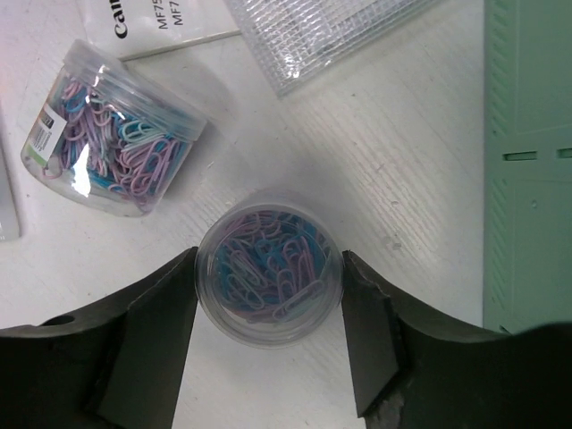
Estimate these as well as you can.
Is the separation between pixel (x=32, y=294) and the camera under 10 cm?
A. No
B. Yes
A.
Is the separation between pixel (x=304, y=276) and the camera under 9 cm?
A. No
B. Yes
A.
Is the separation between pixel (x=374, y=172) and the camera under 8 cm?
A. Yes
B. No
B.
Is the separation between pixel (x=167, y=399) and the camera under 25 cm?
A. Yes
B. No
A.
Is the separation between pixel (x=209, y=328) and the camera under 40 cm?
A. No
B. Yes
B.
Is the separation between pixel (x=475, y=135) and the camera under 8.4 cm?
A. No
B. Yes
A.
